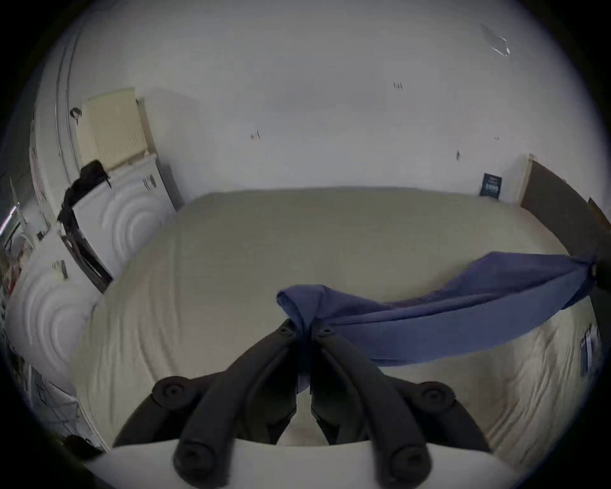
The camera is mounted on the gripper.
the spot at <186, 304> depth estimate ... 0.341m.
Distance (the spot at <363, 275>, the spot at <186, 304>) ... 0.402m.
straight-line distance the spot at <189, 294> to the spot at <353, 201> ... 0.606m.
the spot at <193, 347> depth ... 0.261m.
additional distance the spot at <221, 225> beyond the spot at <432, 260> ... 0.236m.
spatial distance the spot at <432, 260> to the spot at <193, 347> ... 0.549m.
the spot at <353, 201> depth (from camera) ... 0.645m.
depth to the spot at <189, 294> ... 0.363m.
